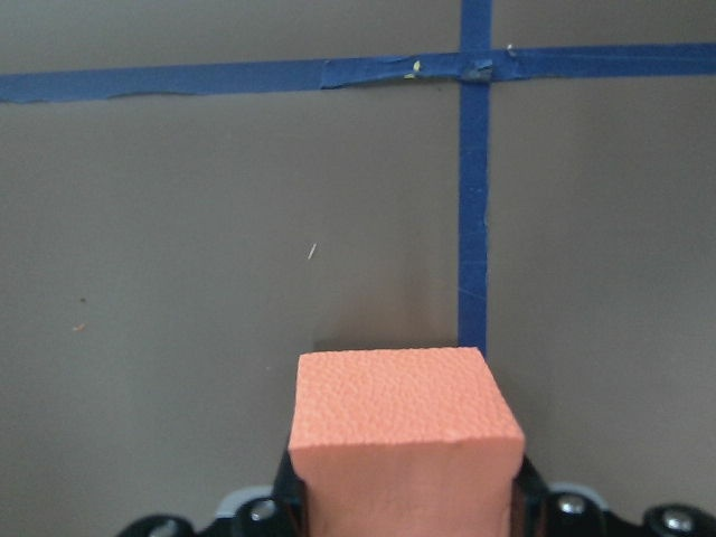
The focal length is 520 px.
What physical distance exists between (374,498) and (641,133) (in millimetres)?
139

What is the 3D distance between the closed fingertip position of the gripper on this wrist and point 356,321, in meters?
0.05

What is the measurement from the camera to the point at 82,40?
0.562ft

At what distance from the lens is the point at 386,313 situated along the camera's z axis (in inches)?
7.07

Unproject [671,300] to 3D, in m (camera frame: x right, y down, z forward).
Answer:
(0.105, 0.010, 0.175)

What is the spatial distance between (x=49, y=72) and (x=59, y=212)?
0.05m

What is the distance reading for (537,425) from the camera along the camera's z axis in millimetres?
183

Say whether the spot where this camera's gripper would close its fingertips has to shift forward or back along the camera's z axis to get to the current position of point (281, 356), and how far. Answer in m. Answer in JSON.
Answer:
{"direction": "forward", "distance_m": 0.023}

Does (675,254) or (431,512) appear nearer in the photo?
(431,512)

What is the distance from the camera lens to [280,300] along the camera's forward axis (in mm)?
180

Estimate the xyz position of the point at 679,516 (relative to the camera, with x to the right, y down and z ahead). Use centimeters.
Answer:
(6.3, 4.8, 10.1)

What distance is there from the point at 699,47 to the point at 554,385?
119mm

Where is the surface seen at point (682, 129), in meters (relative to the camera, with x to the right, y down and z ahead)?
(0.105, -0.046, 0.167)

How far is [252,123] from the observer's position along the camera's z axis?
0.17m

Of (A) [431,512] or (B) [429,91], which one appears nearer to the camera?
(A) [431,512]

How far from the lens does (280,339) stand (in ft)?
0.60

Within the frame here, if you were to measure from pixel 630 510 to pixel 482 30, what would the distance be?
0.571 feet

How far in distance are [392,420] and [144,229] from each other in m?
0.11

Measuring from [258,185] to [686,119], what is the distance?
0.14 meters

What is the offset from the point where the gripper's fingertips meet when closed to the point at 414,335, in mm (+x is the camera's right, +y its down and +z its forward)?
(7, -35, 20)

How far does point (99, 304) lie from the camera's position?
183 mm

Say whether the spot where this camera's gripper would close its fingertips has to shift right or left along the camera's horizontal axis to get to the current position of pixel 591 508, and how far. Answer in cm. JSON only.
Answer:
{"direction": "right", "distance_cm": 3.7}

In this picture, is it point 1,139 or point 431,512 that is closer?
point 431,512

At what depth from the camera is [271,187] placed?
0.575 feet

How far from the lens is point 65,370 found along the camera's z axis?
0.614ft
